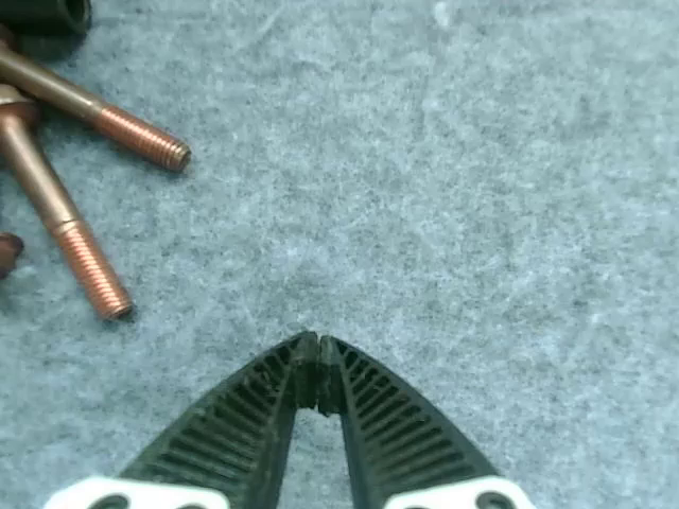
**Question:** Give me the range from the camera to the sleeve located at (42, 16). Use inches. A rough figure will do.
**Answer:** The depth of the sleeve located at (42, 16) is 6 in.

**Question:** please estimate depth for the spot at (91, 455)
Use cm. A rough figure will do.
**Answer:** The range from the camera to the spot at (91, 455) is 13 cm.

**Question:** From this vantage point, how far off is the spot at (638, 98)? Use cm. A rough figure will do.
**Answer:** The distance between the lens and the spot at (638, 98) is 15 cm.

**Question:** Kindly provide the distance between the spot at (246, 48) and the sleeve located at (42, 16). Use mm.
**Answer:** As the crow flies, the spot at (246, 48) to the sleeve located at (42, 16) is 60 mm.

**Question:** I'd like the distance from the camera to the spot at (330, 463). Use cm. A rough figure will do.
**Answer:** The range from the camera to the spot at (330, 463) is 13 cm.

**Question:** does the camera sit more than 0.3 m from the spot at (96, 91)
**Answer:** no

